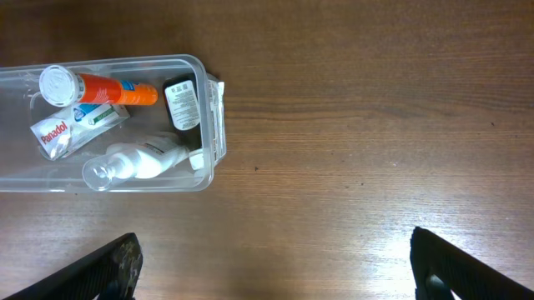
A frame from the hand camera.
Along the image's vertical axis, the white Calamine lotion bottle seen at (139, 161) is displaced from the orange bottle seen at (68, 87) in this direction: down.
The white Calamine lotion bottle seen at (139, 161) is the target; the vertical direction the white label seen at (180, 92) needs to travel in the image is down.
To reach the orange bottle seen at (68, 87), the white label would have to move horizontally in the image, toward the left.
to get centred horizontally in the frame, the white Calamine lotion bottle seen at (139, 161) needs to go right.
